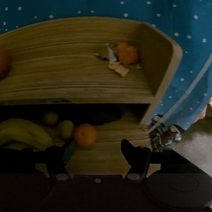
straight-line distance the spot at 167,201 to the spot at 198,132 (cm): 142.2
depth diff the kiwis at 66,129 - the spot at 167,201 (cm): 12.7
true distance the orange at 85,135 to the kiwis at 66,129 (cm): 3.0
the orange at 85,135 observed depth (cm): 15.4
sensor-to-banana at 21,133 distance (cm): 14.2
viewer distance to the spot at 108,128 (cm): 18.9
